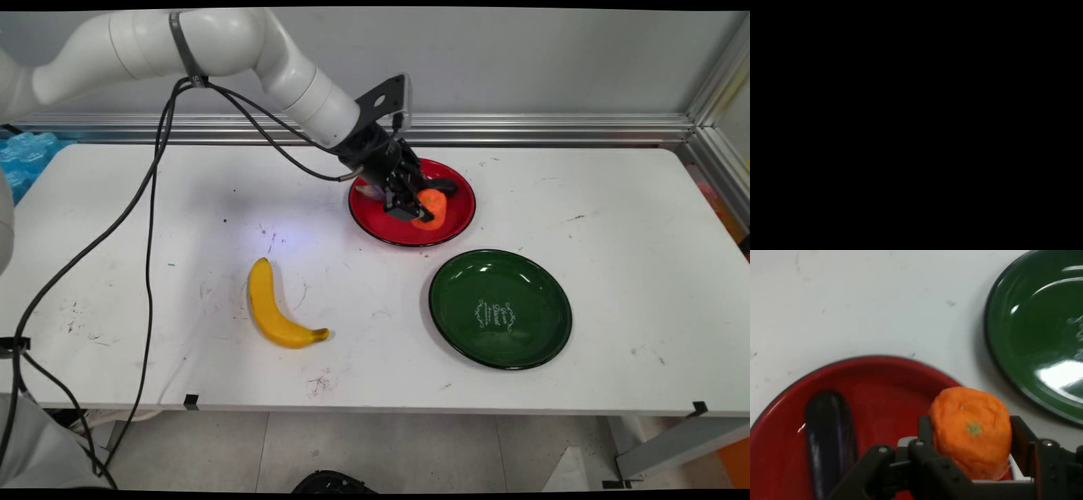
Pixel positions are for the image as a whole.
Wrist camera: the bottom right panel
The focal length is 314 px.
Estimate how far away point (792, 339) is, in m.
0.375
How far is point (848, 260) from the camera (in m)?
0.417
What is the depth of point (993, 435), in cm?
15.6
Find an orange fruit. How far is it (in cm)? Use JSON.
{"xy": [971, 429], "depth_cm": 15.7}
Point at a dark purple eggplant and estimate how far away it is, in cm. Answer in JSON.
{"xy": [831, 442], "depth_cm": 27.3}
